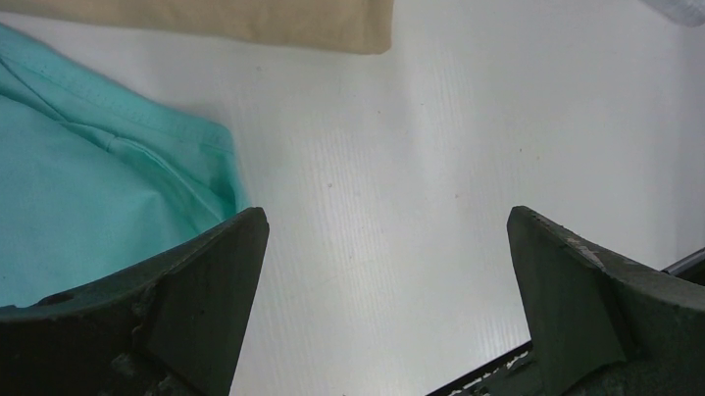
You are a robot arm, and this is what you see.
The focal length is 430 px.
The distance from the gripper fingertips to the teal cloth at <103, 175> is what?
1) 5.9in
2) 2.8in

1)

